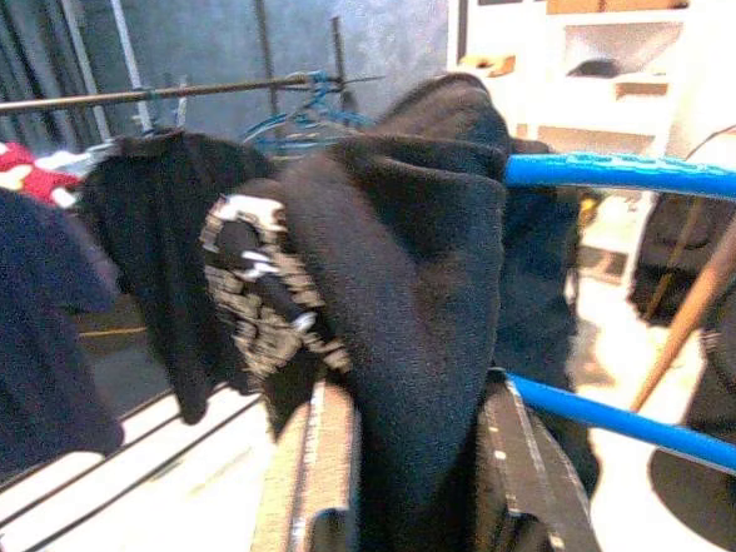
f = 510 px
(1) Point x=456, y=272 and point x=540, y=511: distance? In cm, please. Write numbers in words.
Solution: Four centimetres
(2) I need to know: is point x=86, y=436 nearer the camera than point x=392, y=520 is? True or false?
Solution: False
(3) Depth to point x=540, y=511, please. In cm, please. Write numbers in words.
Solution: Six centimetres
